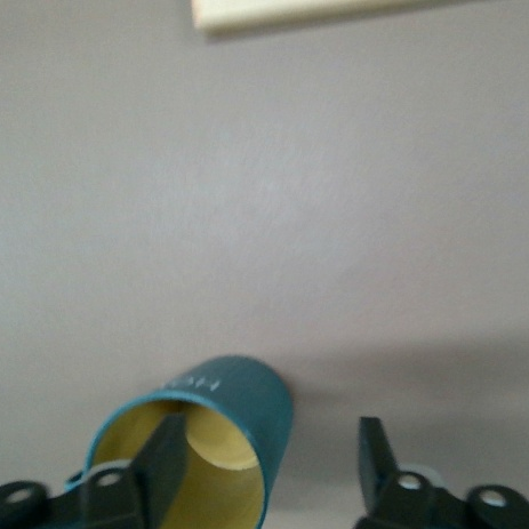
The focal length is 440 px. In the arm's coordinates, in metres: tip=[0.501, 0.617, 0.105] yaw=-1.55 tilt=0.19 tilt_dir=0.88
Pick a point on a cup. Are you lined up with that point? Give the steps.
Cup: at (235, 401)
Spot straight below the gripper: (312, 372)
Error right in the picture ≈ -0.027 m
Error up in the picture ≈ 0.001 m
Picture right, in the arm's axes = (cos(yaw), sin(yaw)) = (cos(-1.55), sin(-1.55)) = (0.021, -1.000)
Picture up, in the arm's axes = (-sin(yaw), cos(yaw)) = (1.000, 0.021)
Move = error right × picture right + error up × picture up = -0.027 × (0.021, -1.000) + 0.001 × (1.000, 0.021) = (0.000, 0.027) m
Target = tip + move = (0.501, 0.617) + (0.000, 0.027) = (0.501, 0.644) m
Length of the move = √(0.000² + 0.027²) = 0.027 m
Lined up (within 0.02 m)? 0.027 ≥ 0.02, so no
